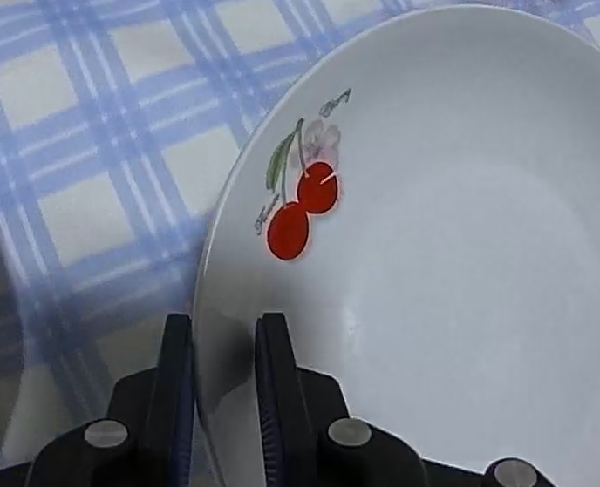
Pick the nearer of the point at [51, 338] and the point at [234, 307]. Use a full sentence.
Of the point at [51, 338] and the point at [234, 307], the one in front from the camera's view is the point at [234, 307].

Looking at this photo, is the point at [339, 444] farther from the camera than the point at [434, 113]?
nope

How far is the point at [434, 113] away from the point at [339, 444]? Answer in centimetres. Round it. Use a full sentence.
Measured in 3D, the distance from the point at [434, 113] to the point at [339, 444] is 11 cm.

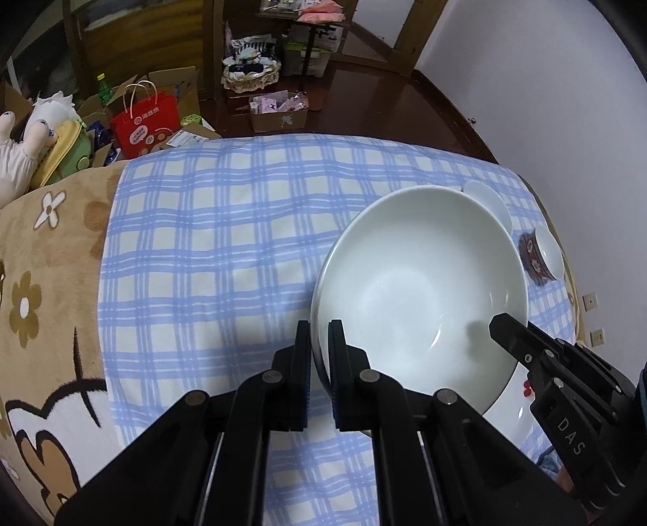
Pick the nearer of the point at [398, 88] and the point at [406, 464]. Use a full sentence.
Of the point at [398, 88] and the point at [406, 464], the one in front from the camera's view is the point at [406, 464].

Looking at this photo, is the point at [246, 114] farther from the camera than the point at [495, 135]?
nope

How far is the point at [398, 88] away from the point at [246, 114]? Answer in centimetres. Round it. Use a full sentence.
Measured in 3D, the distance from the point at [398, 88] to the point at [246, 114] is 121 cm.

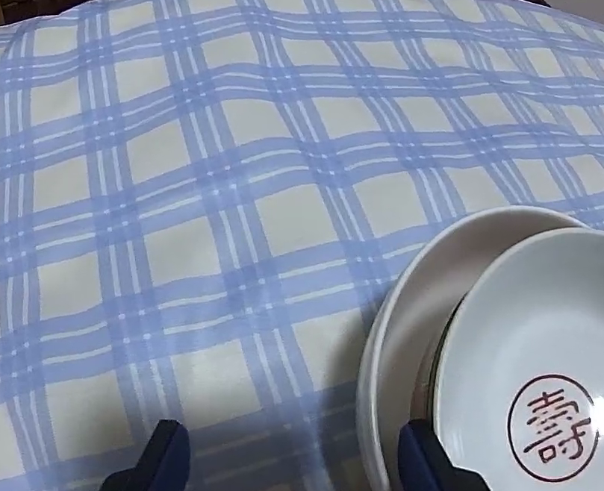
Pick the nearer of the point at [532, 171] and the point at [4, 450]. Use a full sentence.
Of the point at [532, 171] and the point at [4, 450], the one in front from the camera's view is the point at [4, 450].

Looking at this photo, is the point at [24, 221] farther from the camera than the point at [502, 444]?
yep

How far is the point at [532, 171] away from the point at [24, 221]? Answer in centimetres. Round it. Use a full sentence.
Measured in 3D, the distance from the point at [532, 171] to the point at [24, 221] is 27 cm.

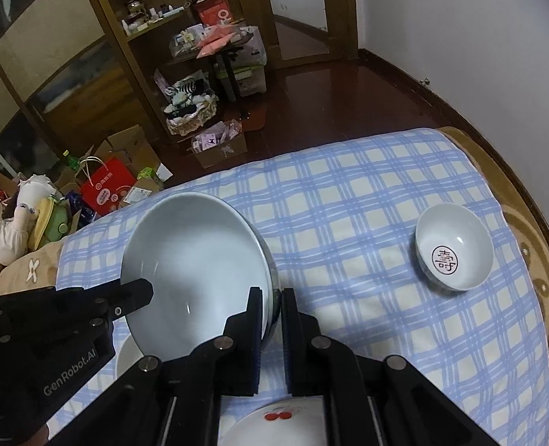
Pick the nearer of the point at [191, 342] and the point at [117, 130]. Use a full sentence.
Of the point at [191, 342] and the point at [117, 130], the one in front from the camera's view is the point at [191, 342].

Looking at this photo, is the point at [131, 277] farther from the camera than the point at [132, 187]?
nope

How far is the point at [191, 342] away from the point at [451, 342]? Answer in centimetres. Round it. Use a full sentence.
Measured in 3D, the distance from the point at [191, 342] to the point at [451, 342] is 28 cm.

